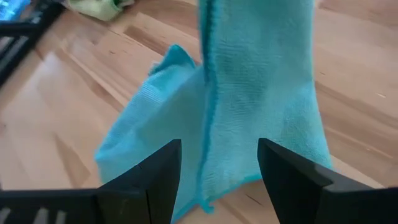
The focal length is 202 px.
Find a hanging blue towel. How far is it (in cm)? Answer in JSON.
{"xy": [261, 93], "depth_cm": 17.4}
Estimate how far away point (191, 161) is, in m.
0.203
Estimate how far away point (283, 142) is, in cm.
17.4
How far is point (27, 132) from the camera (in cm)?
33.6
